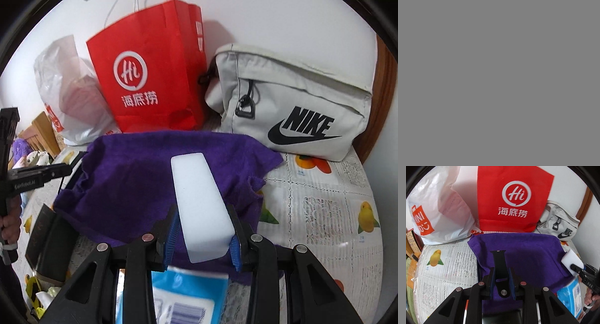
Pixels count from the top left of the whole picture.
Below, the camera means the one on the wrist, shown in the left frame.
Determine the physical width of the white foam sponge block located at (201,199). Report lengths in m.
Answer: 0.03 m.
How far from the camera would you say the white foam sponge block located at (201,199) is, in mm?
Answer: 102 mm.
